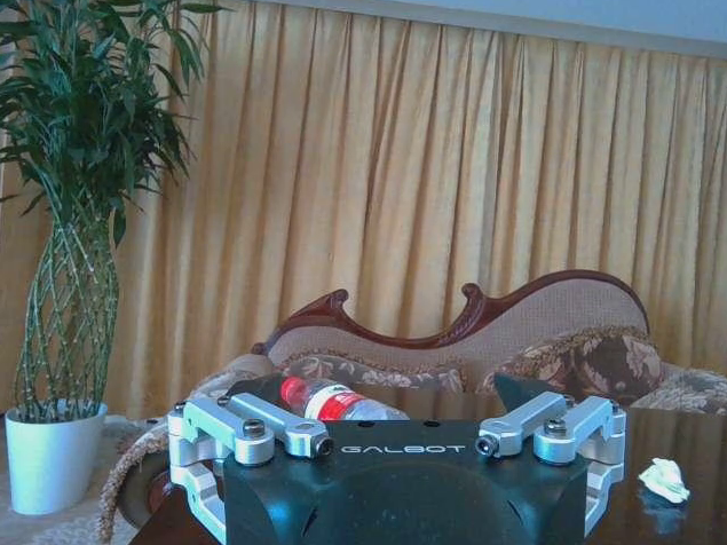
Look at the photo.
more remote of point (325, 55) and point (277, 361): point (325, 55)
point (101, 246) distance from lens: 1.76 meters
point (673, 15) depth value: 2.05 meters
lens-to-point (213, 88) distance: 2.38 meters
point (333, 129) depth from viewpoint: 2.43 meters
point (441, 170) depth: 2.45 meters
